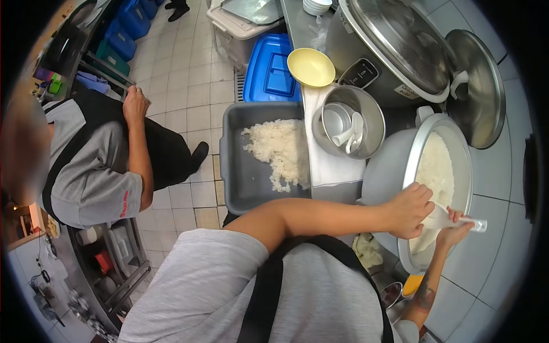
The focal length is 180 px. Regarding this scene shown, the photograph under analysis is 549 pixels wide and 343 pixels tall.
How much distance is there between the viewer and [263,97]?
31.04 inches

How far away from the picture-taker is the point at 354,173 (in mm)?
518

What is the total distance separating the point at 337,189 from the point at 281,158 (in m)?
0.31

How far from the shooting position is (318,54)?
46.5 cm

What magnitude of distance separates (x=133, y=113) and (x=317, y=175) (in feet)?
1.80

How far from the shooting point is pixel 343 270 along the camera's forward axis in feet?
0.72

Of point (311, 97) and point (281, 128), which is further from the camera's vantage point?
point (281, 128)

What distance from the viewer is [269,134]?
718 millimetres

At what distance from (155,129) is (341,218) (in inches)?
29.51

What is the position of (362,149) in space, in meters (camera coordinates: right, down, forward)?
(0.304, -0.094, 0.502)

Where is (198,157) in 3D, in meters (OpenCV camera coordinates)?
(-0.546, -0.161, 1.309)

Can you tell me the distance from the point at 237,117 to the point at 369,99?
1.457 ft

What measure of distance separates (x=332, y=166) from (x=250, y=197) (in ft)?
1.22

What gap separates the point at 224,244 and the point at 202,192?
1.26m

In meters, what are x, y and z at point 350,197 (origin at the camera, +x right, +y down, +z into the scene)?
(0.277, 0.064, 0.545)

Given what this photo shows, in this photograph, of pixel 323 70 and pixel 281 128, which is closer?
pixel 323 70

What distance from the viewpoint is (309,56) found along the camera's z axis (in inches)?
18.00

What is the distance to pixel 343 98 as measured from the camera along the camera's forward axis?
18.56 inches

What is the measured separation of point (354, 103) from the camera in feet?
1.55

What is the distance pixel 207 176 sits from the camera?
1.31m
